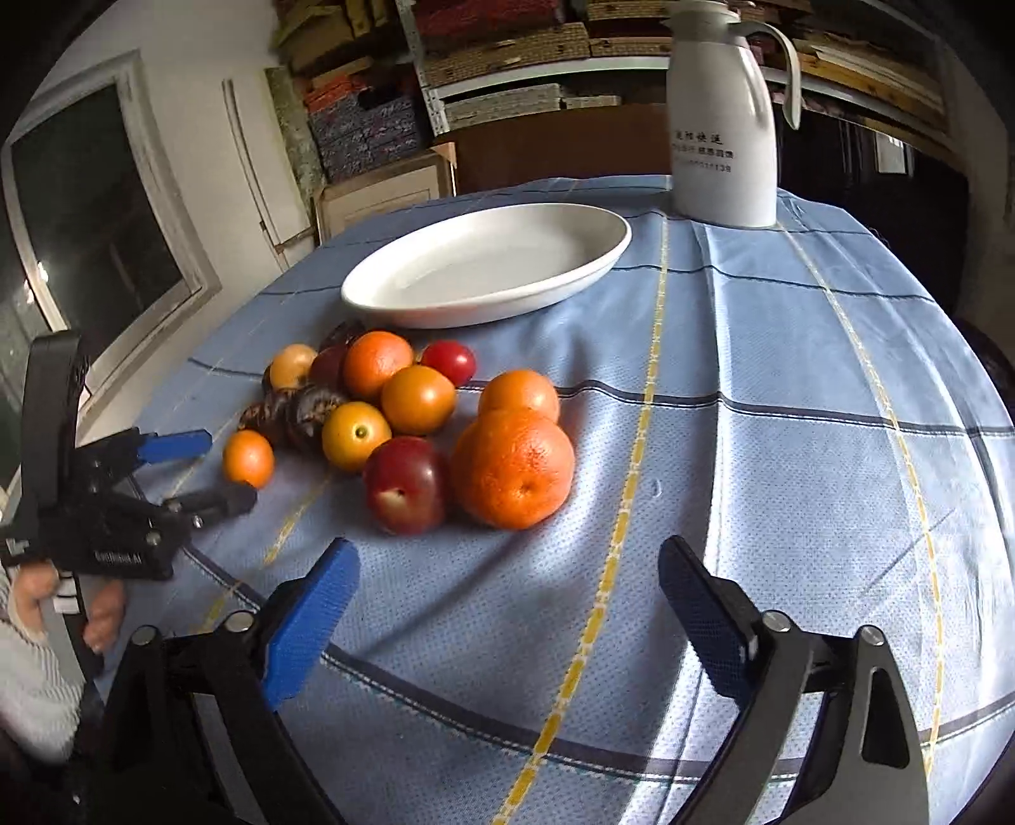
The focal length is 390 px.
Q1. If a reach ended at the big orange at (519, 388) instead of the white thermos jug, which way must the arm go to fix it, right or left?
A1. right

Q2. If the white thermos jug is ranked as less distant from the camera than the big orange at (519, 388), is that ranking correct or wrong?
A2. wrong

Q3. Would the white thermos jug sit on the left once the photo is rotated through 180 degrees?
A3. yes

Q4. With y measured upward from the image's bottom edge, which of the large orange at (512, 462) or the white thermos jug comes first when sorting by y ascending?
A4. the large orange

